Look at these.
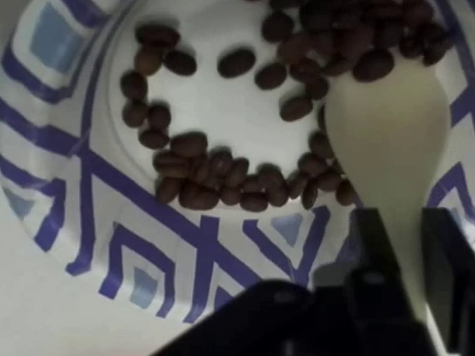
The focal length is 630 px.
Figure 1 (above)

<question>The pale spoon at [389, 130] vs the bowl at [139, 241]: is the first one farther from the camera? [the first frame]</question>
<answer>No.</answer>
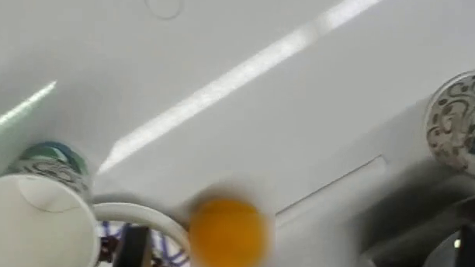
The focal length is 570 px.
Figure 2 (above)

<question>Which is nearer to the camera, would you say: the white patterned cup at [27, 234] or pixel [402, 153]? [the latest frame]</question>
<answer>The white patterned cup at [27, 234].</answer>
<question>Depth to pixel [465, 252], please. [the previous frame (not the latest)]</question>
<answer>13.8 cm.</answer>
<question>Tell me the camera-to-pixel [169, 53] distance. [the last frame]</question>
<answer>44.6 cm.</answer>
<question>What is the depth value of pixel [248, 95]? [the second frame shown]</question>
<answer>46.6 cm.</answer>
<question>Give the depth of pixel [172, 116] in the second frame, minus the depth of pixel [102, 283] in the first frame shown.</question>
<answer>26.1 cm.</answer>
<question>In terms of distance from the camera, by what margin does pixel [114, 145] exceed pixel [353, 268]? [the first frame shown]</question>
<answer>7.2 cm.</answer>
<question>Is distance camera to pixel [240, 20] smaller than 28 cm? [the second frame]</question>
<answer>No.</answer>
